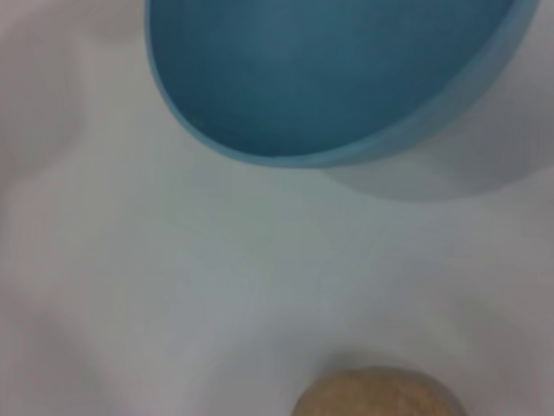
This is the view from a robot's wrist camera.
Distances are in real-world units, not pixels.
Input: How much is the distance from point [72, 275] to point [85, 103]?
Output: ~104 millimetres
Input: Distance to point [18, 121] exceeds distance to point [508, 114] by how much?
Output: Estimated 122 millimetres.
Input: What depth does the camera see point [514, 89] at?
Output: 218 millimetres from the camera.
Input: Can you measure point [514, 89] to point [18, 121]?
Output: roughly 287 millimetres
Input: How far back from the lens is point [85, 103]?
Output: 319 millimetres.
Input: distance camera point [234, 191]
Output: Its depth is about 260 millimetres.
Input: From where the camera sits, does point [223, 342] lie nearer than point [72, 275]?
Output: yes
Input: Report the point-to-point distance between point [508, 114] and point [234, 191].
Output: Around 127 millimetres.
